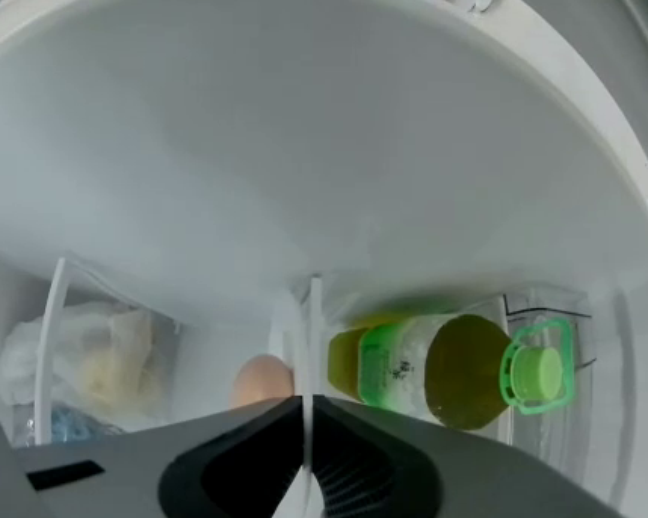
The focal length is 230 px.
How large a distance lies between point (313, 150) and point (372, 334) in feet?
0.59

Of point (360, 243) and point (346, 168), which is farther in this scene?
point (360, 243)

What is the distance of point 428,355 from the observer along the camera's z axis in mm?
136

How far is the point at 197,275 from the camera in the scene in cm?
15.9

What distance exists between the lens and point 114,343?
0.19 m

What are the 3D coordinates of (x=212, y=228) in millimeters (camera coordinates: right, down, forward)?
(-62, -18, 121)

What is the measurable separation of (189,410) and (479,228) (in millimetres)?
454

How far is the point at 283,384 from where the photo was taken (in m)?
0.12

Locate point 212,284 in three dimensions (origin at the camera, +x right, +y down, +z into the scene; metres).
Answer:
(-0.093, 0.020, 0.175)

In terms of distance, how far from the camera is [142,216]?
0.09 meters

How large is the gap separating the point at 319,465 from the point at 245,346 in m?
0.32

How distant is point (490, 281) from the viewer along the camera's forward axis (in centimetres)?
15.7

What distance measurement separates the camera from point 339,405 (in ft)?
0.30

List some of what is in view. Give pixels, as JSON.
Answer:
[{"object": "pale bag", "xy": [80, 357]}]

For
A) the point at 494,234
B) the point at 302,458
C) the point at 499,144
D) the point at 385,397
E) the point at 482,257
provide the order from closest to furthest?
1. the point at 499,144
2. the point at 302,458
3. the point at 494,234
4. the point at 482,257
5. the point at 385,397

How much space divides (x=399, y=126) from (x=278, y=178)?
0.04 metres

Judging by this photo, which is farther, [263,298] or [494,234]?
[263,298]

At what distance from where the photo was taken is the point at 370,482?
54 mm
